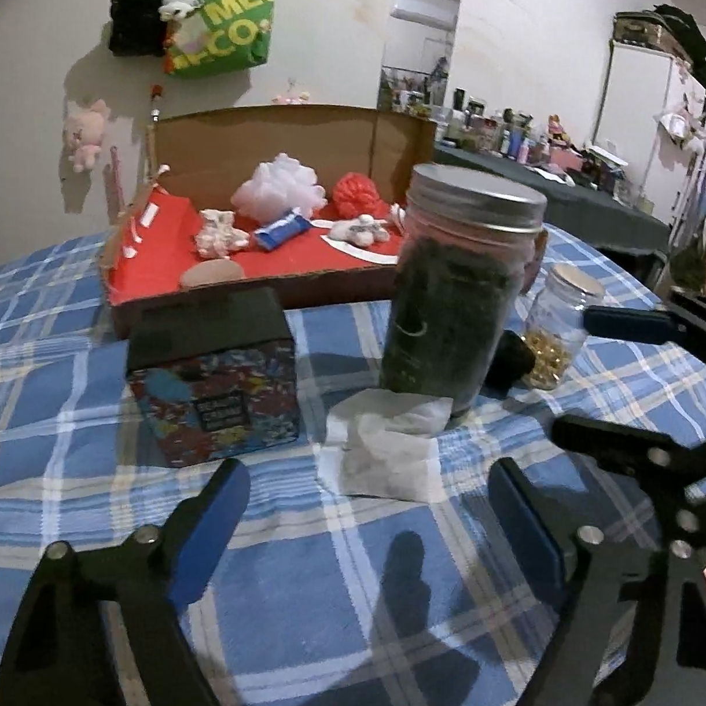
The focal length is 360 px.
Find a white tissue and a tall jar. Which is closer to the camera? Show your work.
White tissue: pixel (384, 452), depth ≈ 15.9 cm
Tall jar: pixel (453, 290), depth ≈ 13.4 cm
Comparison: 13.4 < 15.9
Answer: tall jar
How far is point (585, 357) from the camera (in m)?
0.257
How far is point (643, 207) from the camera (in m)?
1.126
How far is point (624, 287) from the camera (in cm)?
38.4
